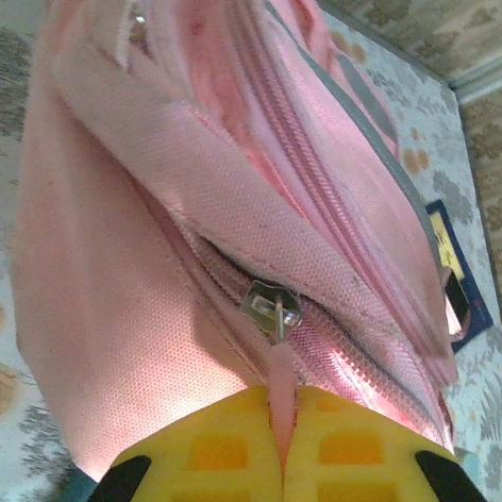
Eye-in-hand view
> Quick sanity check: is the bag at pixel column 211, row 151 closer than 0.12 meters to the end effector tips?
yep
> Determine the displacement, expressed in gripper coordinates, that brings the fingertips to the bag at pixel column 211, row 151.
0.018 meters left, 0.050 meters up and 0.035 meters forward
